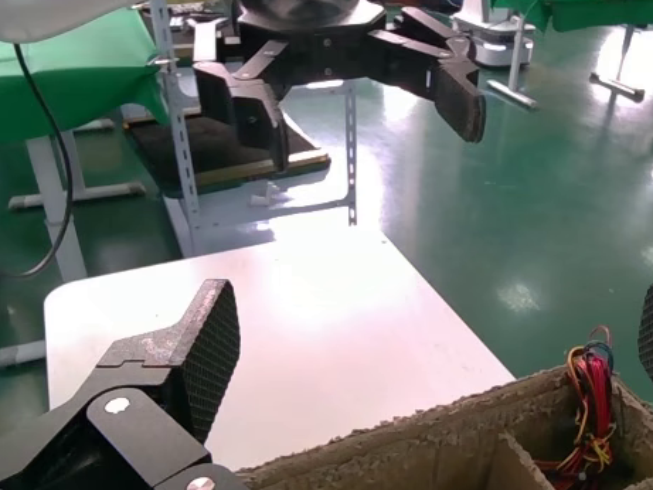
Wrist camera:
farther item, the spot at (555, 392) vs the spot at (479, 166): the spot at (479, 166)
the spot at (419, 296) distance from the spot at (343, 118): 9.2 ft
range to the spot at (20, 174): 10.1 ft
farthest of the spot at (343, 118) and the spot at (325, 336): the spot at (343, 118)
